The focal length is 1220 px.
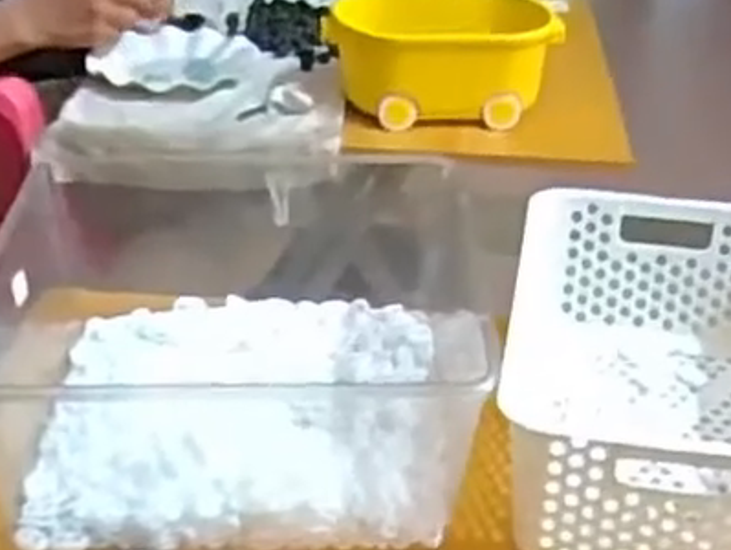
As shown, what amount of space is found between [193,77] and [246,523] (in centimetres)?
76.8

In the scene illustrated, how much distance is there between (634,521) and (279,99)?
75.3cm

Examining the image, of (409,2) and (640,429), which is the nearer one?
(640,429)

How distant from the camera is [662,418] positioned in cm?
84.6

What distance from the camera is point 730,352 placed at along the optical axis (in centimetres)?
90.7

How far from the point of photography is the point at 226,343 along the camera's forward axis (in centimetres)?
90.0

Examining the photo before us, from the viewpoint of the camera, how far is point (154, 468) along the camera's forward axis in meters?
0.740

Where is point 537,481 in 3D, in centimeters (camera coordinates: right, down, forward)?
(9.8, 11.7, 68.5)

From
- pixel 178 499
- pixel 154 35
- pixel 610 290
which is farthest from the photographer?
pixel 154 35

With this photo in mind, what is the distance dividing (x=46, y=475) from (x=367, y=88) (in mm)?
655

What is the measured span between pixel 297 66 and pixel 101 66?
0.717ft

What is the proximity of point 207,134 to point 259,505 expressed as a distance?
2.054ft

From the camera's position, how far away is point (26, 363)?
871 mm

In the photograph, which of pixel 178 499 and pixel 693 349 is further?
pixel 693 349

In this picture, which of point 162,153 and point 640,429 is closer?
point 640,429

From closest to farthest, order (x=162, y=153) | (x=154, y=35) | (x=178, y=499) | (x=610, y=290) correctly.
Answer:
(x=178, y=499)
(x=610, y=290)
(x=162, y=153)
(x=154, y=35)

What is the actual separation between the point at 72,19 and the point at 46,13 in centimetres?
2.7

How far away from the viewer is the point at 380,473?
0.737m

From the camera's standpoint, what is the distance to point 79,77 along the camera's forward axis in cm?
139.3

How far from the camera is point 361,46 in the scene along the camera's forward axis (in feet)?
4.203

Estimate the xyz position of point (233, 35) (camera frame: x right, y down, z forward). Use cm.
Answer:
(-15.4, -27.9, 145.5)

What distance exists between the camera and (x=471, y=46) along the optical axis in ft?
4.162

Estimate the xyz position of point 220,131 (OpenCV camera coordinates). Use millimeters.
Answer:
(-147, -146, 1263)
